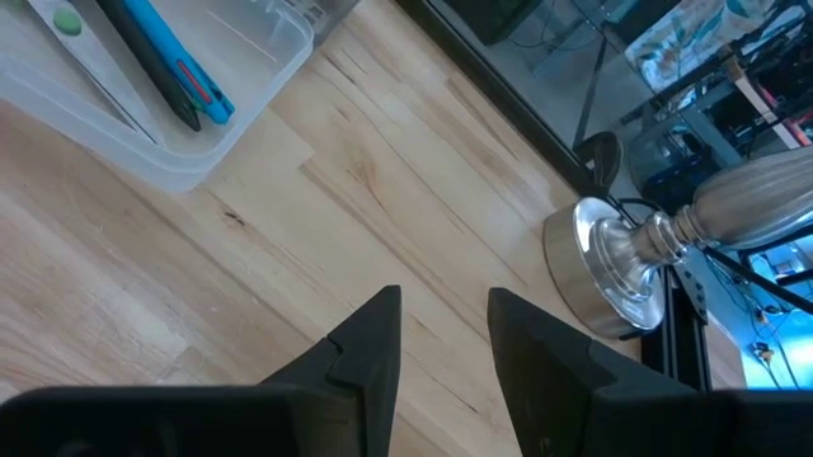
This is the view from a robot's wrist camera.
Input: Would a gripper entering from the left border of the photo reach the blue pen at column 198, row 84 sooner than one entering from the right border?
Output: yes
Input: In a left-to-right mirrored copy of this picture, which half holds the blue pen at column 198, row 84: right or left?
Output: right
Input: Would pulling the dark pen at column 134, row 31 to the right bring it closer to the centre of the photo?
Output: yes
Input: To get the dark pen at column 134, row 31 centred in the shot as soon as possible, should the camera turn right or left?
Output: left
